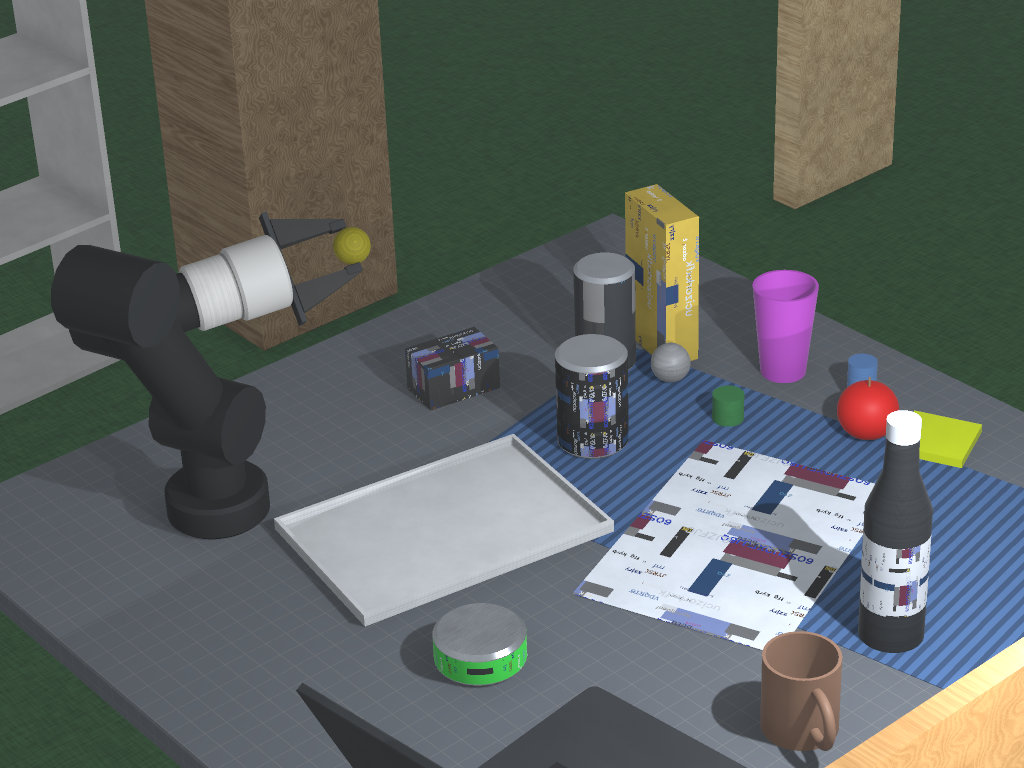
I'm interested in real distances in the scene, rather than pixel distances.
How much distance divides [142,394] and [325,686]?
1.912m

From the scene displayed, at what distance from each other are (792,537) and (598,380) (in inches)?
9.95

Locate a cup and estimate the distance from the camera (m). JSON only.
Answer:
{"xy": [784, 322], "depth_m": 2.480}

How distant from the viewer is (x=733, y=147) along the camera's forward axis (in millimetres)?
4682

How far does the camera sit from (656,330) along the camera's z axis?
255.8 centimetres

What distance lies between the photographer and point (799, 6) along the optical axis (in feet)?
13.873

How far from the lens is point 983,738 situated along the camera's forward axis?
1558 mm

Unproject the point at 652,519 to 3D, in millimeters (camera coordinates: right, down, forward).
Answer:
(139, 134, 2317)

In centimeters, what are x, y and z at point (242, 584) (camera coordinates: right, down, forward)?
(-25.8, 19.2, 225.0)

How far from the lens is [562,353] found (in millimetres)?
2381

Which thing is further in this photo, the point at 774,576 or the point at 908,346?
the point at 908,346

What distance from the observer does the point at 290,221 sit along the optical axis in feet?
8.063

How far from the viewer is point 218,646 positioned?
2.169 metres

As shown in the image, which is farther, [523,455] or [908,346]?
[908,346]

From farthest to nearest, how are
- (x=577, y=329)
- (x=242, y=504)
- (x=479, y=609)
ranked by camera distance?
(x=577, y=329) → (x=242, y=504) → (x=479, y=609)

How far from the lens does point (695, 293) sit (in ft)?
8.303

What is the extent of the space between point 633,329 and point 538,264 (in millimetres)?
270

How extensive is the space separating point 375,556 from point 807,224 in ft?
7.454
